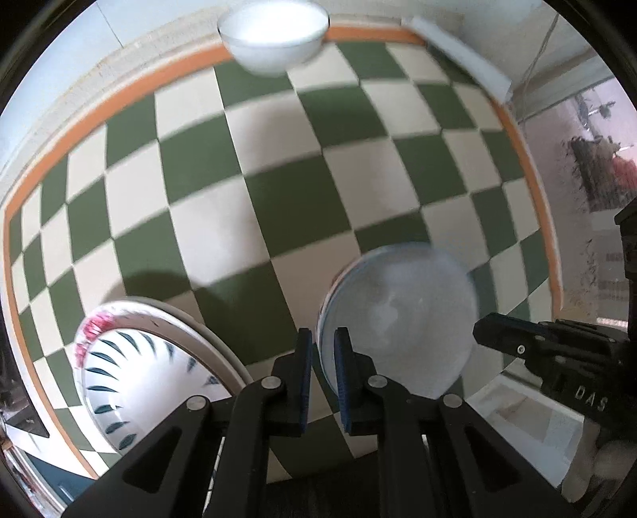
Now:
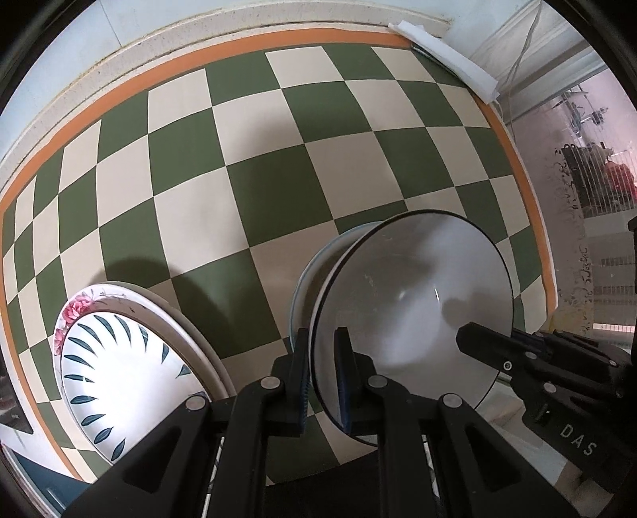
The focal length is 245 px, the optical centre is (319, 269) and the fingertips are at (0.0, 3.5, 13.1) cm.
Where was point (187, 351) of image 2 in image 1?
[213, 362]
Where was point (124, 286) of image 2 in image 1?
[146, 303]
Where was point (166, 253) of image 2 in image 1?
[185, 265]
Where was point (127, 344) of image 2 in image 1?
[152, 357]
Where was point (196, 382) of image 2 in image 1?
[223, 390]
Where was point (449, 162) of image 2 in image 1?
[463, 168]
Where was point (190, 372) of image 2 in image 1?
[217, 382]
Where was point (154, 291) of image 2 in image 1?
[177, 307]
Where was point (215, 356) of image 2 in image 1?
[242, 367]
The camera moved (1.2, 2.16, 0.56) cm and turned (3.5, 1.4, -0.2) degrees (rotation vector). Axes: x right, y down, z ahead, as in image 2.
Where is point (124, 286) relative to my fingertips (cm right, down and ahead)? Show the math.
Match in image 1: (146, 303)
Lens distortion: too large to triangulate
Depth by eye ≈ 14.0 cm
Right of the camera ≈ -14.7 cm
Down from the camera ≈ 1.3 cm
Offset = (right, down, depth) - fingertips = (-14.7, 1.3, 14.0) - (0.0, 3.5, 13.1) = (-14.7, -2.2, 0.9) cm
Between the fingers? no
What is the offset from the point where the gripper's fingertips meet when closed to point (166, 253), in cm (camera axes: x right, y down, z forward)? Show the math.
Match in image 1: (185, 265)
Lens distortion: large, but it mostly cancels out here
Without the rotation = (185, 265) rotated by (-3.5, -1.4, 0.2) degrees = (177, 280)
Parallax in y = 280 - 253 = 27 px
Pixels from centre = 280 - 269 = 11 px
Depth = (focal length · move down - pixels from centre · move ahead) / parallax = (245 · 2.16 - 11 · 0.56) / 27 = (529.2 - 6.16) / 27 = 523.04 / 27 = 19.4 cm
Right of the camera ≈ -14.2 cm
Down from the camera ≈ -1.5 cm
Offset = (right, down, depth) - fingertips = (-14.2, -1.5, 19.4) - (0.0, 3.5, 13.1) = (-14.2, -5.0, 6.3) cm
Between the fingers? no
